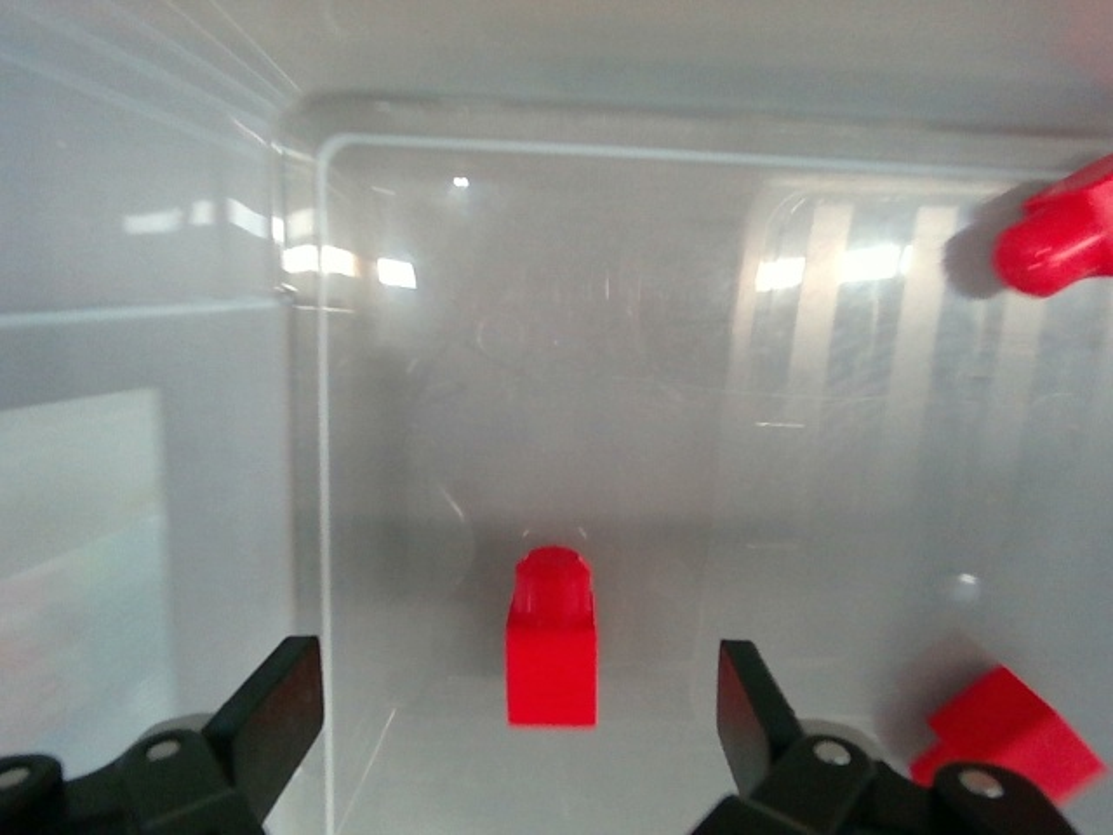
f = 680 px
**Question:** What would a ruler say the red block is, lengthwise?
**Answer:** around 62 mm

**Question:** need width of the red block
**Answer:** around 31 mm

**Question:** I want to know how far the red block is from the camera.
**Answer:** around 223 mm

